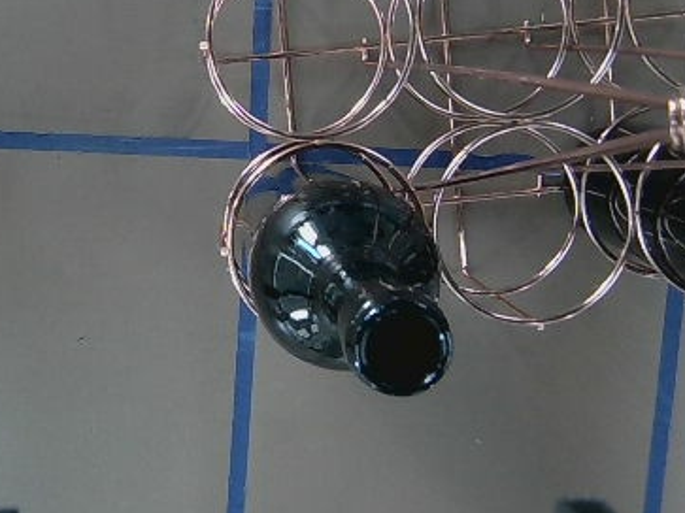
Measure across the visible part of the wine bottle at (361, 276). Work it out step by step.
Actual size ≈ 6.8 cm
Endpoints: (324, 366), (394, 197)
Size in pixels = √((394 − 324)² + (366 − 197)²) = 183 px
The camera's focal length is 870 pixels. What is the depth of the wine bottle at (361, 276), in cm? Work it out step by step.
Depth = focal length × actual size ÷ size in pixels = 870 × 6.8 ÷ 183 = 32.3 cm
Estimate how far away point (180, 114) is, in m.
0.477
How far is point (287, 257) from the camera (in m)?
0.319
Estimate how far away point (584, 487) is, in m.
0.498
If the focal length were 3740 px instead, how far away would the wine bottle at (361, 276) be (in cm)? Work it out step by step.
Depth = focal length × actual size ÷ size in pixels = 3740 × 6.8 ÷ 183 = 139.0 cm
